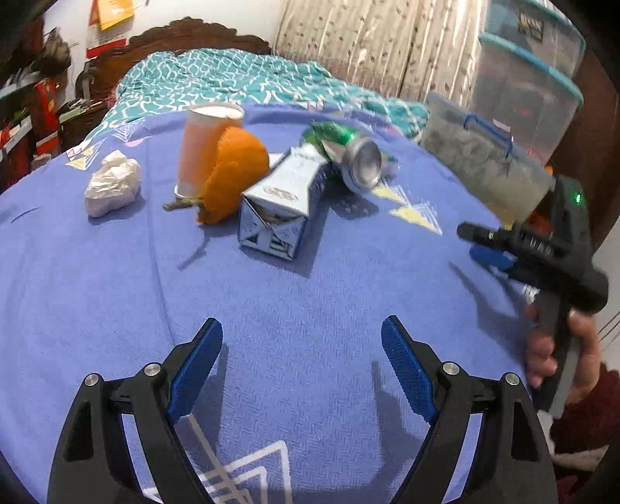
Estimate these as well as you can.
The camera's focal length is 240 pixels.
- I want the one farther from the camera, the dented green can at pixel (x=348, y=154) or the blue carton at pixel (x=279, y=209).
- the dented green can
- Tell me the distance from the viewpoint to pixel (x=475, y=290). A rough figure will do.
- 21 cm
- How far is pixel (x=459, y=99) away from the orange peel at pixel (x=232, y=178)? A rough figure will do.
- 134 cm
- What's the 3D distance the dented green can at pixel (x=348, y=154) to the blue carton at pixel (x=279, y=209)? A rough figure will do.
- 10 cm
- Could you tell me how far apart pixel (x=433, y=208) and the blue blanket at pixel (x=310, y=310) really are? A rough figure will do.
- 25 cm
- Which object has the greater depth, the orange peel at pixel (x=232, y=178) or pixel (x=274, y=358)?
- the orange peel at pixel (x=232, y=178)
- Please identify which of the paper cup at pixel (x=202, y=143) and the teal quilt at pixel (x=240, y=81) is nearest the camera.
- the paper cup
